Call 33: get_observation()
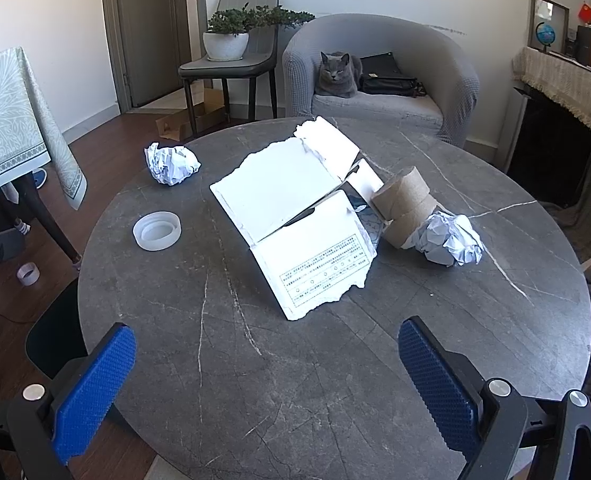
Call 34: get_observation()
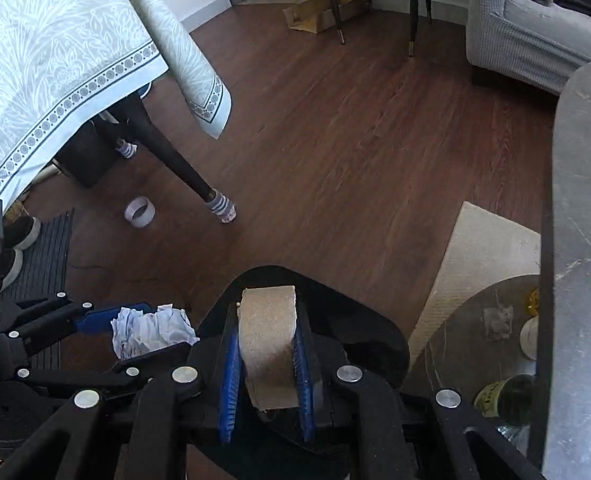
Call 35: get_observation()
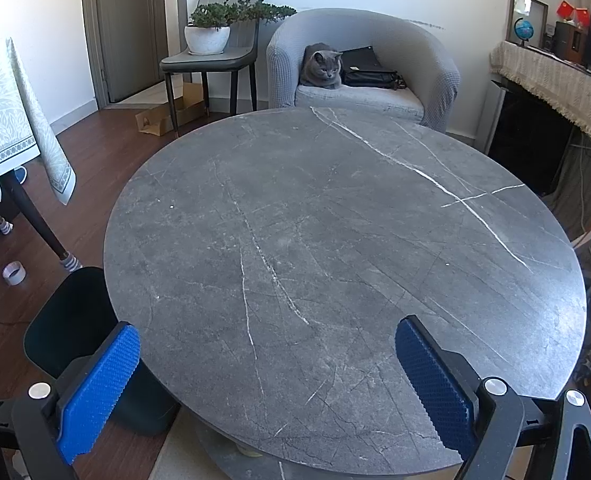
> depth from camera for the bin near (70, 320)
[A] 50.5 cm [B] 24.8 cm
[A] 50.5 cm
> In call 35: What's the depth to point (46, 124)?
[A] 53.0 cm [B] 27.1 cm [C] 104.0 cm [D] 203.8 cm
[A] 53.0 cm
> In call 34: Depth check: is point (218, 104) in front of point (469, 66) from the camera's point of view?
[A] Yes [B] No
[A] Yes
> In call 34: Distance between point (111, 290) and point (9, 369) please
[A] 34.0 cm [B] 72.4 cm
[B] 72.4 cm
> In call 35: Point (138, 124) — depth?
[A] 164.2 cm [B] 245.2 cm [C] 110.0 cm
[A] 164.2 cm
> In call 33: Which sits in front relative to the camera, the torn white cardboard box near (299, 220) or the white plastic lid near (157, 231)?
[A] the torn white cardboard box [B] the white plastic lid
[A] the torn white cardboard box
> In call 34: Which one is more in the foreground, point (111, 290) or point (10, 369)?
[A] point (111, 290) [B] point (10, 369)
[B] point (10, 369)
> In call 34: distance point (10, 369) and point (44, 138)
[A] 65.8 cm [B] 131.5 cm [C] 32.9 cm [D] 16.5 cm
[C] 32.9 cm
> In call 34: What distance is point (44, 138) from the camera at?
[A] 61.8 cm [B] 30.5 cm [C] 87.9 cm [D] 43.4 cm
[B] 30.5 cm
